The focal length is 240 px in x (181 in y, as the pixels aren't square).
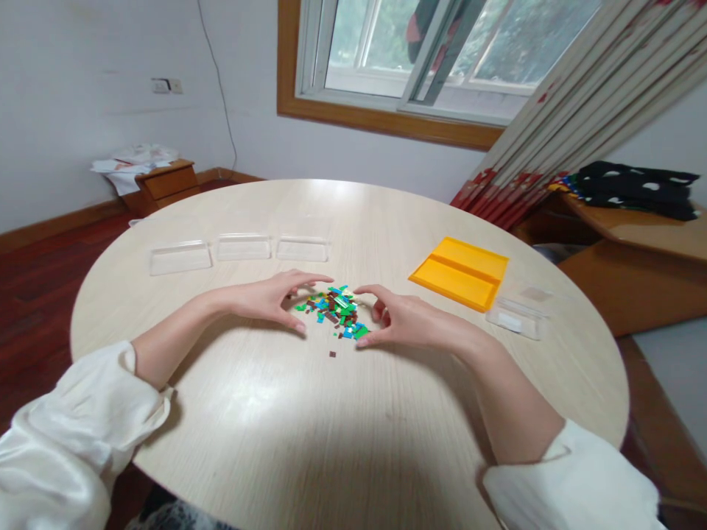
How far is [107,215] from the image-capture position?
125.9 cm

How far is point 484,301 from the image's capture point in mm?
424

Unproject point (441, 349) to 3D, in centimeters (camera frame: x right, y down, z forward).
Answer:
(7.9, 10.6, 24.2)

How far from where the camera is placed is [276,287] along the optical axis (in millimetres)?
269

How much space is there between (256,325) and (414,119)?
166.4 centimetres

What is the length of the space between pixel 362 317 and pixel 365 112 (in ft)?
5.35

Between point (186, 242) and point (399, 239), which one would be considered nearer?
point (186, 242)

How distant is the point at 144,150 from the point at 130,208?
0.48 m

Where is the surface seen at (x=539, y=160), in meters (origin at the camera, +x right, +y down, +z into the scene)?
(0.917, -0.706, 1.445)

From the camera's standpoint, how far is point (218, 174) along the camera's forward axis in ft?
7.02

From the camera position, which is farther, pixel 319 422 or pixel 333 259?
pixel 333 259

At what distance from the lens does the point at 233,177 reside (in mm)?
2161

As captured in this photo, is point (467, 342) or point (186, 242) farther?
point (186, 242)

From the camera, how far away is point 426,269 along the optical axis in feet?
1.51

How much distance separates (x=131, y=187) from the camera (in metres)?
1.10

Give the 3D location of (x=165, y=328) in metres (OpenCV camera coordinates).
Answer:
(-0.183, 0.084, 0.197)

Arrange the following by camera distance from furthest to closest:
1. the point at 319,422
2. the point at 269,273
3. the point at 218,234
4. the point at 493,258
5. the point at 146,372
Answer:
the point at 493,258 > the point at 218,234 > the point at 269,273 > the point at 319,422 > the point at 146,372

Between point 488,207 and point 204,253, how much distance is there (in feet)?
5.83

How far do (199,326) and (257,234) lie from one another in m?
0.28

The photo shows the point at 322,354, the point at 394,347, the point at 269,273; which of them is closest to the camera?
the point at 322,354

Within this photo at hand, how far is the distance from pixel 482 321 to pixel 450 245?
0.22 metres

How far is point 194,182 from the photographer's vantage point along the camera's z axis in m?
1.49

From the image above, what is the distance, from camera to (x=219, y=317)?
0.759 feet
